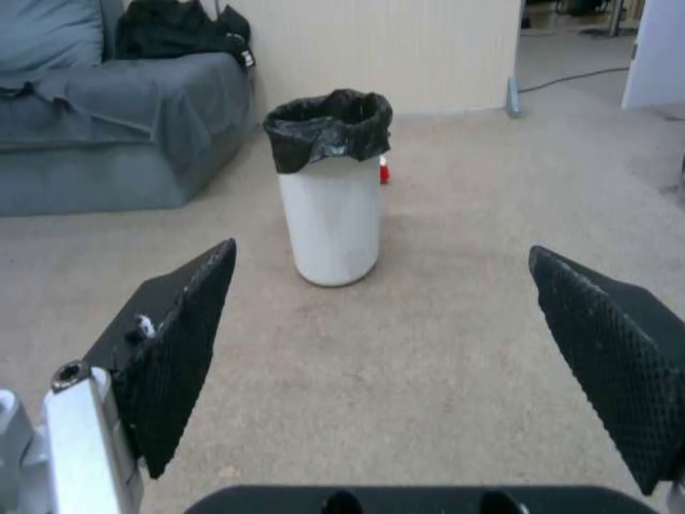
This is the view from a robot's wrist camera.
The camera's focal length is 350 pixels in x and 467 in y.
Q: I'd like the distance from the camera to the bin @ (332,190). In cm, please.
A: approximately 64.3 centimetres
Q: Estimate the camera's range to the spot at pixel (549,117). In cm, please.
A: approximately 142.5 centimetres
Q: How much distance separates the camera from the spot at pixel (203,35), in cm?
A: approximately 144.3 centimetres
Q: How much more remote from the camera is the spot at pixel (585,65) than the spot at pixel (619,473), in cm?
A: approximately 170.2 centimetres
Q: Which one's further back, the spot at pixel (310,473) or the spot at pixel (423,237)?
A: the spot at pixel (423,237)
